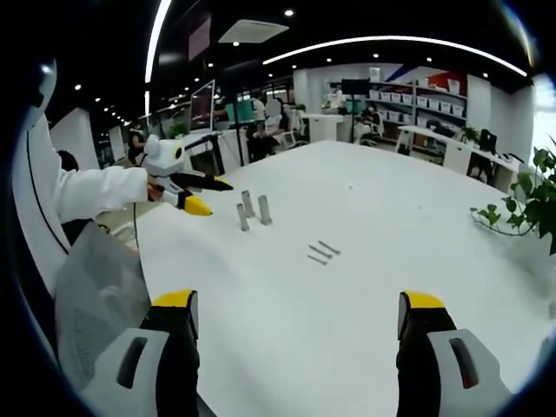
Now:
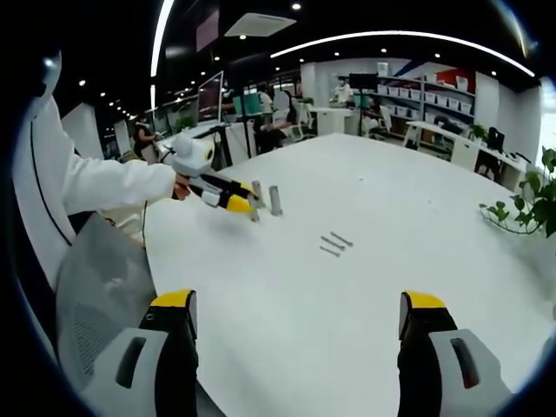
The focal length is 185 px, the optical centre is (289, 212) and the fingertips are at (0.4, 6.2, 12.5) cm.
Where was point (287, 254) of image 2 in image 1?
[276, 263]
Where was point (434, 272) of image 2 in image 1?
[426, 275]
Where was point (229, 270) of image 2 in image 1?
[220, 277]
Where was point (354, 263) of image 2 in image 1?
[344, 270]
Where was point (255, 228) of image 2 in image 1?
[245, 236]
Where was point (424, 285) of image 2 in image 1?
[419, 286]
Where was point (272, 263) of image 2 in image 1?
[261, 271]
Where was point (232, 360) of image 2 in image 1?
[232, 363]
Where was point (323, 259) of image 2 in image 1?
[311, 267]
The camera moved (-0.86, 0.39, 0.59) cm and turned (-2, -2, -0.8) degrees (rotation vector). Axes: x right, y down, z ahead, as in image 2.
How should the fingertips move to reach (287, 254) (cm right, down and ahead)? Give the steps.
In image 1: (276, 263)
Lens distortion: small
Corrected for the turn = (276, 263) rotated by (2, 2, 0.8) degrees = (282, 256)
Parallax in x = 282 - 287 = -5 px, too small to triangulate
Depth by eye ≈ 31.1 cm
Right of the camera ≈ -0.2 cm
Down from the camera ≈ 7.3 cm
Offset = (right, down, depth) - fingertips = (-0.2, 7.3, 31.1) - (0.4, 6.2, 12.5) = (-0.6, 1.1, 18.6) cm
Between the fingers? no
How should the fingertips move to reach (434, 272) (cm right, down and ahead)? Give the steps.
In image 1: (426, 275)
Lens distortion: too large to triangulate
Depth by eye ≈ 23.0 cm
Right of the camera ≈ 24.8 cm
Down from the camera ≈ 10.2 cm
Offset = (right, down, depth) - fingertips = (24.8, 10.2, 23.0) - (0.4, 6.2, 12.5) = (24.4, 4.0, 10.5) cm
Between the fingers? no
